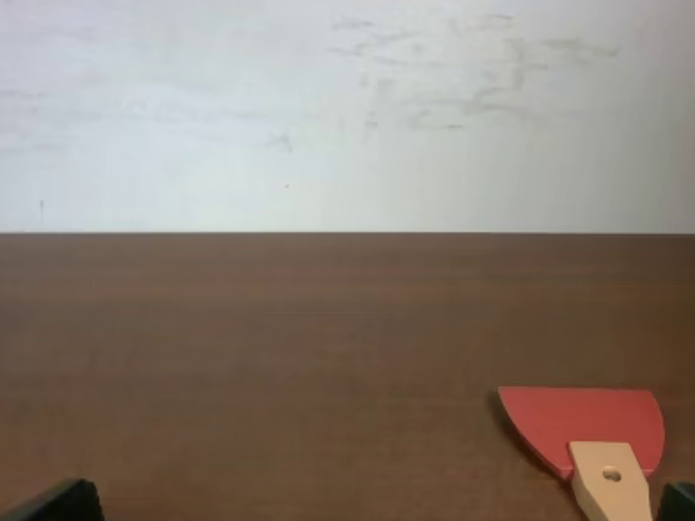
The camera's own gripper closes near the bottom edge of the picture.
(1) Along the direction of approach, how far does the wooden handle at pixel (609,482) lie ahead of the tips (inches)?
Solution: 6.3 in
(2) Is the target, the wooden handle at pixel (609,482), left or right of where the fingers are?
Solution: right
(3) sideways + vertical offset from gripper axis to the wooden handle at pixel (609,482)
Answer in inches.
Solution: right 4.8 in / down 5.5 in
